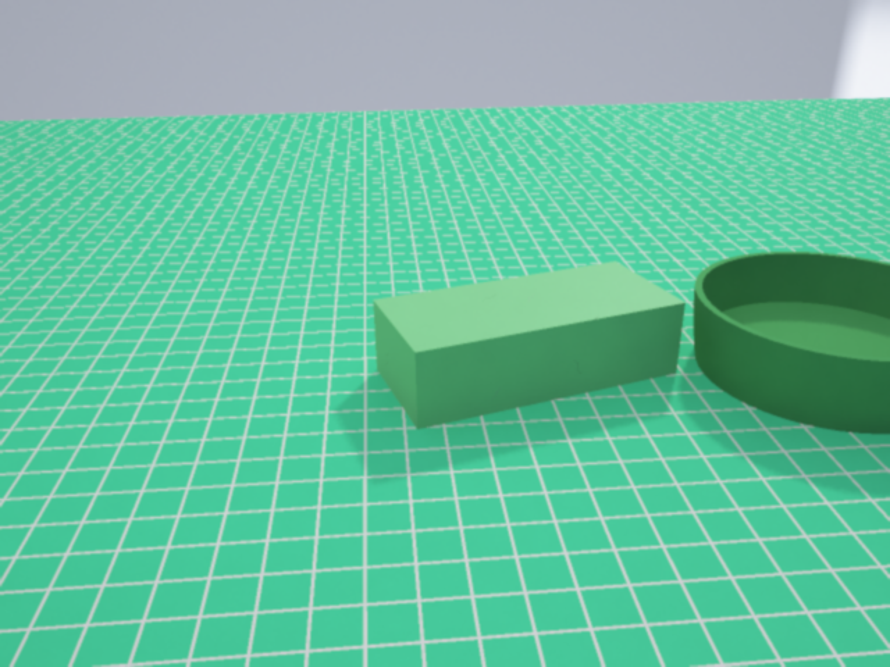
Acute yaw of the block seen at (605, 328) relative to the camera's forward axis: 69 deg
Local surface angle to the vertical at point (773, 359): 4 deg
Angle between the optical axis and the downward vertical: 64 deg
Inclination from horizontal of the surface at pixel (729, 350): 84 deg
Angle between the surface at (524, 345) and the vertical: 0 deg
